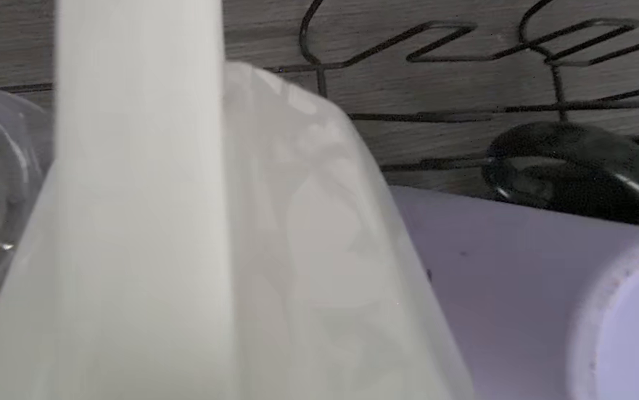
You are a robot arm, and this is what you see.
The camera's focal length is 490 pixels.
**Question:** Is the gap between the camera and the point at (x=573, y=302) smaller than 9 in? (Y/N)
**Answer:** Y

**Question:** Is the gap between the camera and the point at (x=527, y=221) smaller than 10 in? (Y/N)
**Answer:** Y

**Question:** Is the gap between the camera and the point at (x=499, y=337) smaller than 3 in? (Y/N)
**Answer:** N

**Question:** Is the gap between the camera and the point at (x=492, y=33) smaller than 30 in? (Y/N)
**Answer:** Y

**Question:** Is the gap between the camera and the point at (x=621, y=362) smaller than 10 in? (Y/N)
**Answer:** Y

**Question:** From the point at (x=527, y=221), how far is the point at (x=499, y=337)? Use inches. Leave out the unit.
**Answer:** 1.4

